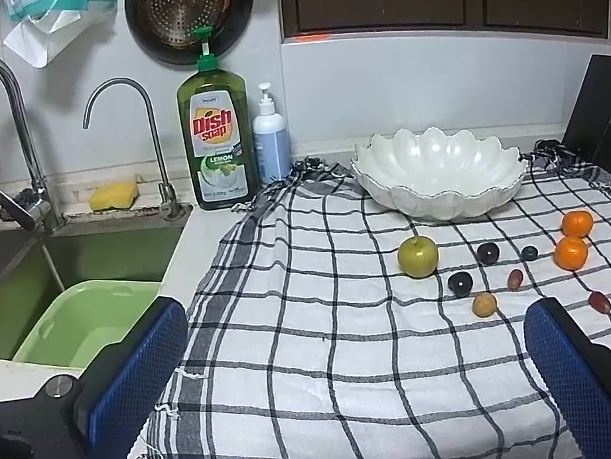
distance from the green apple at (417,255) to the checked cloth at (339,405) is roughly 20 centimeters
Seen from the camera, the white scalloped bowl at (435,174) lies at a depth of 72 centimeters.
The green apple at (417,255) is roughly 5 centimeters across.
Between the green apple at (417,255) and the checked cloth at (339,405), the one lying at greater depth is the green apple.
